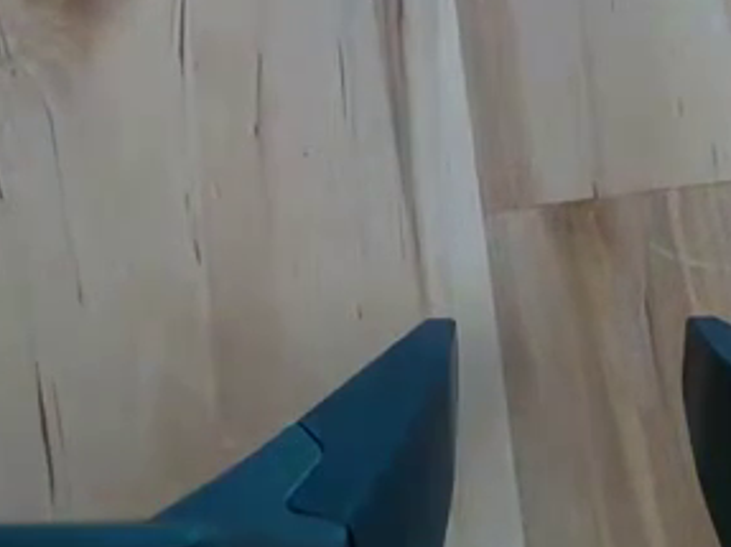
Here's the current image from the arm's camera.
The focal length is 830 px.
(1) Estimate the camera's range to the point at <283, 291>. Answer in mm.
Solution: The depth is 135 millimetres.
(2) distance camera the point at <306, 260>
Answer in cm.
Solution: 13.5 centimetres.
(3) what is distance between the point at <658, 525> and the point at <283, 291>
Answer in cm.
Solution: Around 6.7 centimetres, point to point.
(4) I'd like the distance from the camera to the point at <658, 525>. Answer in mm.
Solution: The point at <658, 525> sits about 121 millimetres away.
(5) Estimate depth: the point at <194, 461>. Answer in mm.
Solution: Estimated at 134 millimetres.
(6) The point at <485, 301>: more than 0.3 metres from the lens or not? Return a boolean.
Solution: False
